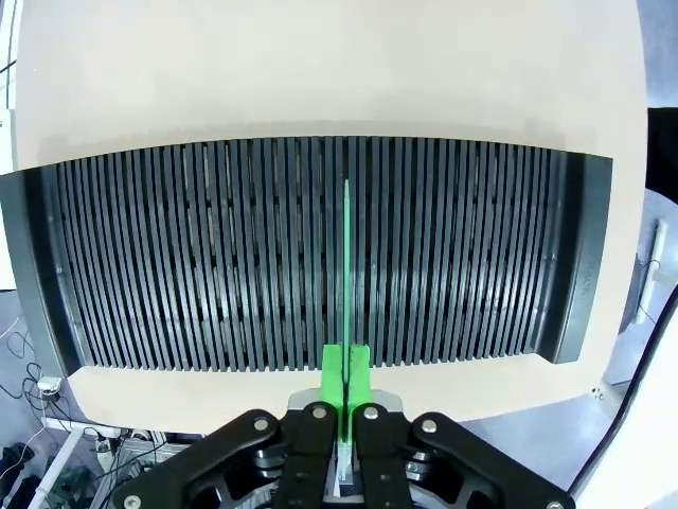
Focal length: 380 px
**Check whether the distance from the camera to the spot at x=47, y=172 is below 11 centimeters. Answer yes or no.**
no

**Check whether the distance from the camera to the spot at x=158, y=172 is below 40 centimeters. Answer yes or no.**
yes

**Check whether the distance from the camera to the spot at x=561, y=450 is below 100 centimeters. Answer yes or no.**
no

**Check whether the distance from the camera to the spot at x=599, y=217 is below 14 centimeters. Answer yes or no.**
no

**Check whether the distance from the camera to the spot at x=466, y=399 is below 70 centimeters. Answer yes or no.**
yes

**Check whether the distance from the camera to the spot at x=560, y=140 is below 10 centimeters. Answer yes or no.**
no

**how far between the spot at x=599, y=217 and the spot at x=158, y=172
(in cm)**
33.4 centimeters

